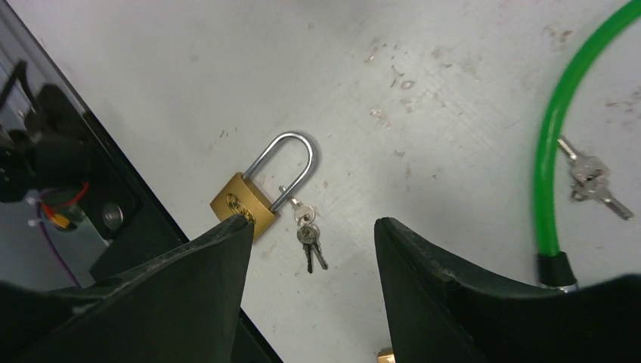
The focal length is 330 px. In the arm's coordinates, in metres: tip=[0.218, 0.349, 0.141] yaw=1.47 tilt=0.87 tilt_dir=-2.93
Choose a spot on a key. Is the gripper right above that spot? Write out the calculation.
Key: at (303, 209)
Spot straight below the gripper: (368, 193)
Offset right in the picture ≈ -0.059 m
Offset up in the picture ≈ -0.017 m
Picture right, in the arm's axes = (cos(yaw), sin(yaw)) = (cos(1.47), sin(1.47)) = (0.101, 0.995)
Picture up, in the arm's axes = (-sin(yaw), cos(yaw)) = (-0.995, 0.101)
Move = offset right × picture right + offset up × picture up = -0.059 × (0.101, 0.995) + (-0.017) × (-0.995, 0.101) = (0.011, -0.060) m
Goal = tip + move = (0.218, 0.349) + (0.011, -0.060) = (0.229, 0.289) m
Length of the move = √(0.011² + (-0.060)²) = 0.061 m
Lined up (within 0.02 m)? 0.061 ≥ 0.02, so no
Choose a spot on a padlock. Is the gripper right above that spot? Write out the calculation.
Padlock: at (241, 200)
Spot straight below the gripper: (368, 193)
Offset right in the picture ≈ -0.115 m
Offset up in the picture ≈ -0.009 m
Picture right, in the arm's axes = (cos(yaw), sin(yaw)) = (cos(1.47), sin(1.47)) = (0.101, 0.995)
Picture up, in the arm's axes = (-sin(yaw), cos(yaw)) = (-0.995, 0.101)
Move = offset right × picture right + offset up × picture up = -0.115 × (0.101, 0.995) + (-0.009) × (-0.995, 0.101) = (-0.003, -0.115) m
Goal = tip + move = (0.218, 0.349) + (-0.003, -0.115) = (0.215, 0.234) m
Length of the move = √((-0.003)² + (-0.115)²) = 0.115 m
Lined up (within 0.02 m)? 0.115 ≥ 0.02, so no
